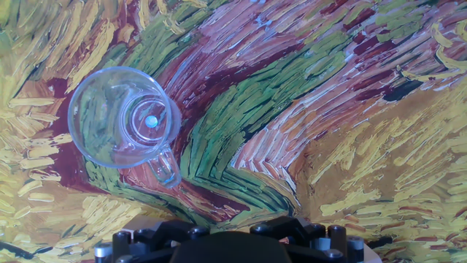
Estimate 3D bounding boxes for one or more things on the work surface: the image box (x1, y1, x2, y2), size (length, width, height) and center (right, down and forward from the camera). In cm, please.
clear glass mug: [68, 66, 182, 188], [15.5, 12.2, 2.7], [-12.6, -1.2, 40.3] cm

